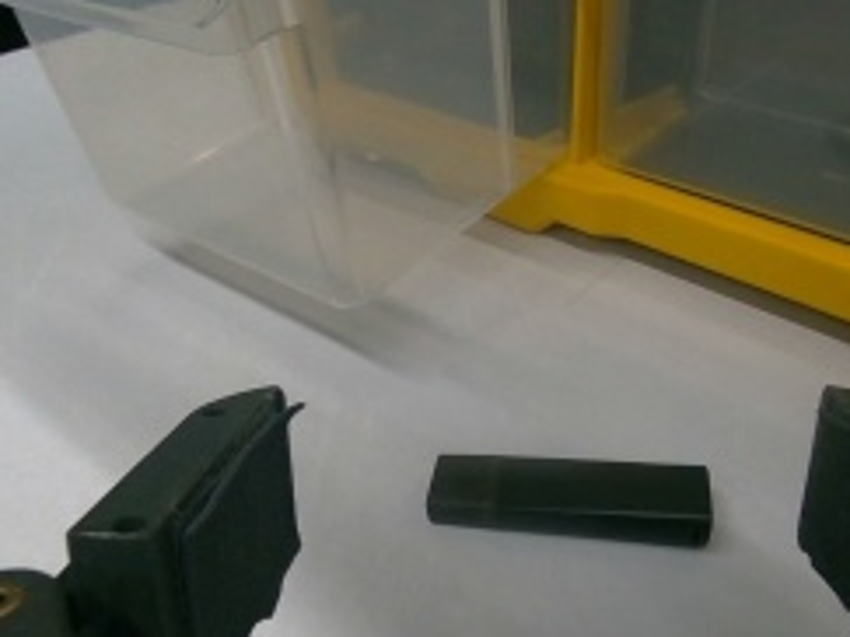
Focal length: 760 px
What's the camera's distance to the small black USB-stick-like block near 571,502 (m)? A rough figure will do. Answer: 0.16 m.
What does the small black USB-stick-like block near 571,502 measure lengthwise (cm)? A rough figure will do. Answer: 6 cm.
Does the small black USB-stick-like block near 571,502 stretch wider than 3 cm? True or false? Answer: False.
